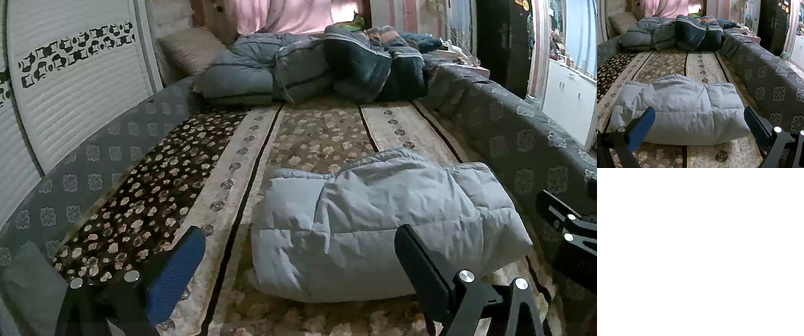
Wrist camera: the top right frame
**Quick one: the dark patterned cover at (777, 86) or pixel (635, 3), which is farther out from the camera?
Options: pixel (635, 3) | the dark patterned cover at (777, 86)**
pixel (635, 3)

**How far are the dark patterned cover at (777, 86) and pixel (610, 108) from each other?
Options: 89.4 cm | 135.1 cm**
89.4 cm

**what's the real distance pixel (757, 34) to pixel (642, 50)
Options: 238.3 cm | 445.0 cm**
238.3 cm

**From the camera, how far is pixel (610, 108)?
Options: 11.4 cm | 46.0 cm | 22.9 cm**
46.0 cm

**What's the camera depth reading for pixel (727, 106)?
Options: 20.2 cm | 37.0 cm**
37.0 cm

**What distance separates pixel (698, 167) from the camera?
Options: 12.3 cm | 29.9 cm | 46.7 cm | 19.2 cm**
29.9 cm

